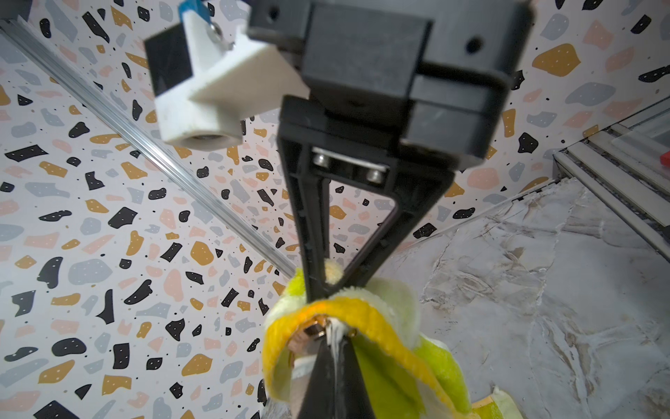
What is the distance between the camera and point (303,201)? Round it.
approximately 10 cm

nearer the camera? point (338,122) or point (64,151)
point (338,122)

In terms of distance to the camera, which is greater: point (304,204) or point (479,265)?
point (479,265)

Need the farther of point (123,226) and point (310,150) from the camera.
point (123,226)

Depth of the watch at (311,332) from the viewer? Round it.
approximately 10 cm

distance from point (479,265) to the watch at (311,332)? Round it.
approximately 42 cm

